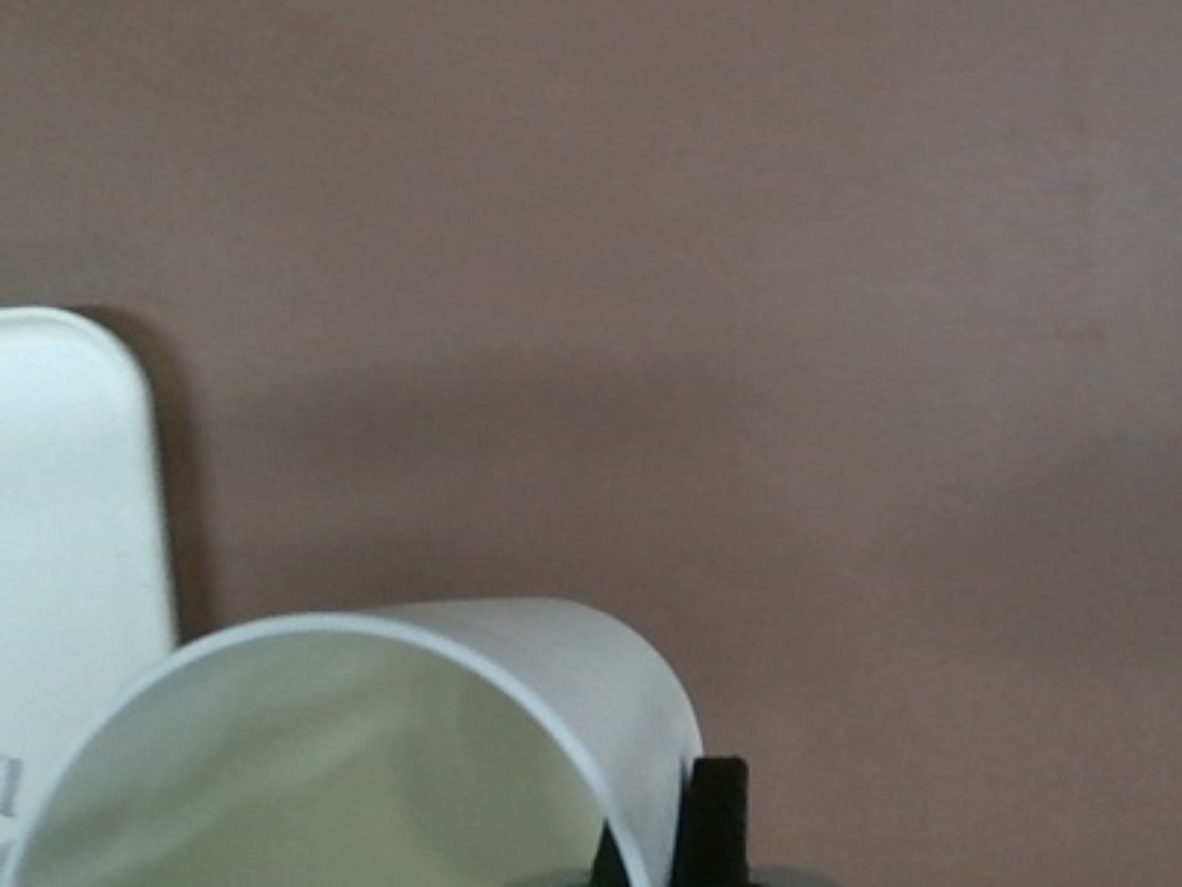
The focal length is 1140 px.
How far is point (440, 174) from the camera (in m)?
0.363
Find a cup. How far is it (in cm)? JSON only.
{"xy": [302, 774], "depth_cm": 17.4}
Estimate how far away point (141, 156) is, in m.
0.361
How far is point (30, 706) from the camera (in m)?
0.370
